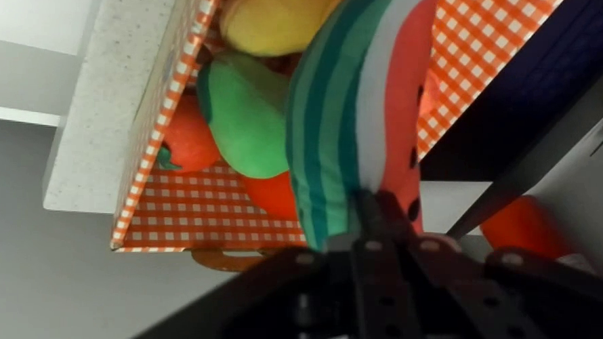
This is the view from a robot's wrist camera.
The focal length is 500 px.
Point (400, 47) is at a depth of 0.166 m.
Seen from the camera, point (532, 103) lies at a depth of 0.481 m.
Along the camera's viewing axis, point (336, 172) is 0.165 m out.
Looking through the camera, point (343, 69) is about 0.161 m away.
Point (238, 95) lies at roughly 0.264 m from the camera.
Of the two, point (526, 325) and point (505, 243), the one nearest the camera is point (526, 325).
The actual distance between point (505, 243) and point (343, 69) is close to 0.563 m.
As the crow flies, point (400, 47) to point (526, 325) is 0.100 m.
